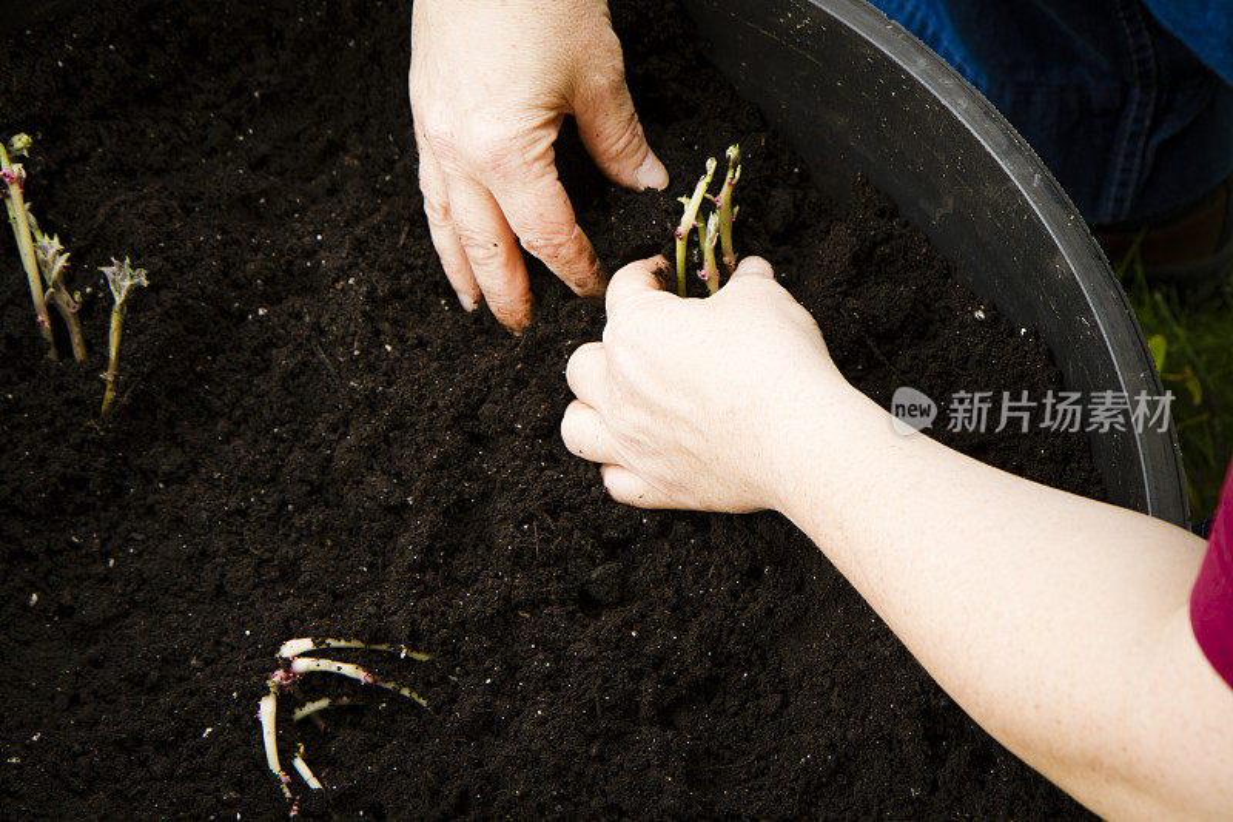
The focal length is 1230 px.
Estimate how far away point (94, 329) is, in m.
0.589
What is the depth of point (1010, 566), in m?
0.389
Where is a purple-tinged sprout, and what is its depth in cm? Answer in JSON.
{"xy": [56, 282], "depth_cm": 56.8}
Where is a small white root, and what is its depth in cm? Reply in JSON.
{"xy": [344, 643], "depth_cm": 50.7}
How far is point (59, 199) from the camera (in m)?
0.605
